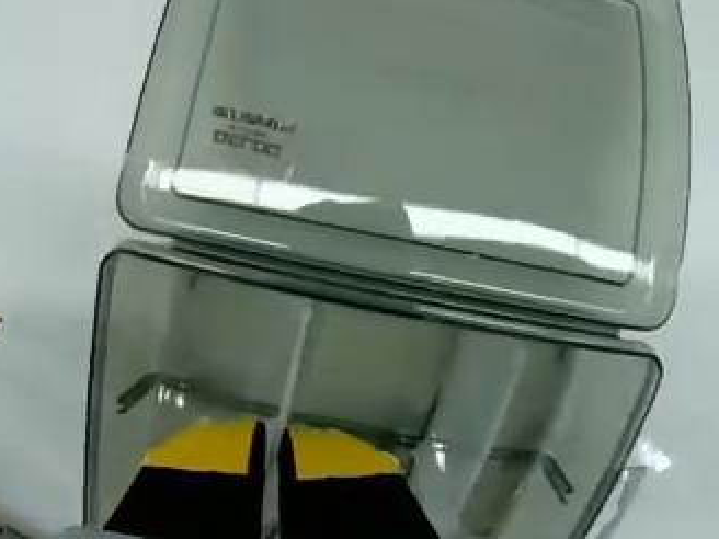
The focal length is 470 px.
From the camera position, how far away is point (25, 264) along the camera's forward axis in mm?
158

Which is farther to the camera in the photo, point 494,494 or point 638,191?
point 494,494

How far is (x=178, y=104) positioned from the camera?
11.9 centimetres

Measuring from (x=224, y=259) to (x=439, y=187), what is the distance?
0.203 feet

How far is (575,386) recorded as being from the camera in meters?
0.16

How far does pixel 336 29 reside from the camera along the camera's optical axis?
0.12 m

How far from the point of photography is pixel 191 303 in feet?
0.52

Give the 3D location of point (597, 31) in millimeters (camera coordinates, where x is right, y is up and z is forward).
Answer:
(81, 72, 122)

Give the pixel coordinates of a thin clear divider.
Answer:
[290,369]

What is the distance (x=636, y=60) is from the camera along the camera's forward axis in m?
0.12

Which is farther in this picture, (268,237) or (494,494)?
(494,494)

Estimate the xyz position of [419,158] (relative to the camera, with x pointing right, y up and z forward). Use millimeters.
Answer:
(17, 30, 127)

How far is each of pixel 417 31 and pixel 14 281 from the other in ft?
0.61

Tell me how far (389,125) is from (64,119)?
127mm

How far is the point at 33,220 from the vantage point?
0.15m

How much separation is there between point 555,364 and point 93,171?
18.8 cm

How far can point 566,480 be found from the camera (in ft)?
0.46
